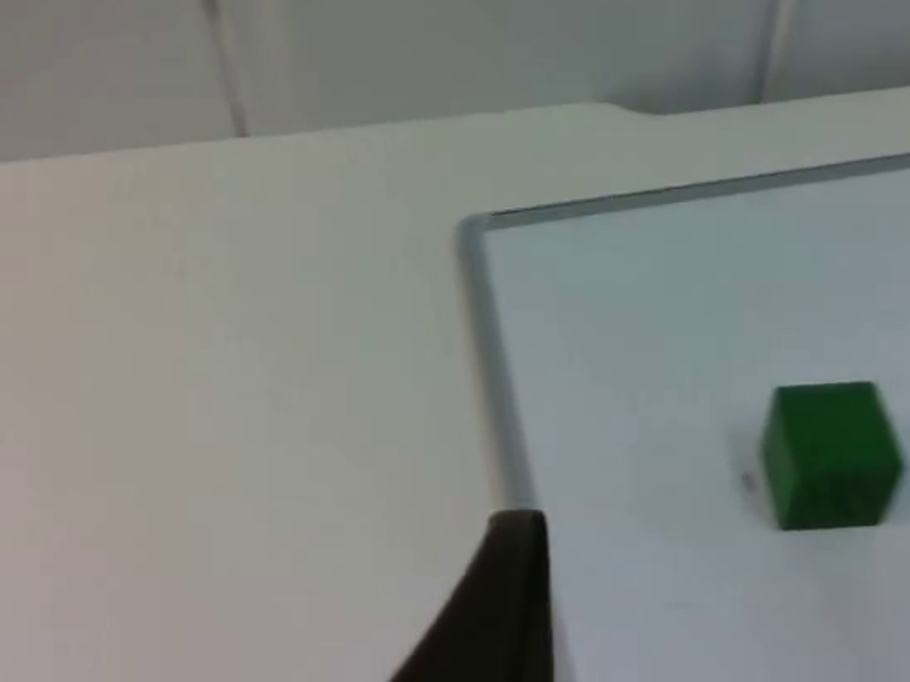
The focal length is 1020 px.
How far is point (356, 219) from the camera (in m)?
0.66
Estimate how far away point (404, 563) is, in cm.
47.7
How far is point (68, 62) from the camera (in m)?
0.66
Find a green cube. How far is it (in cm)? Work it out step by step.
Location: (829, 455)
Endpoints: (826, 383), (836, 529)
Size in the image = sqrt((836 - 826)^2 + (529 - 383)^2) = 146 px
Real size: about 6.9 cm
Distance from the camera = focal length * real size / size in the image = 1020 * 6.9 / 146 = 48.2 cm
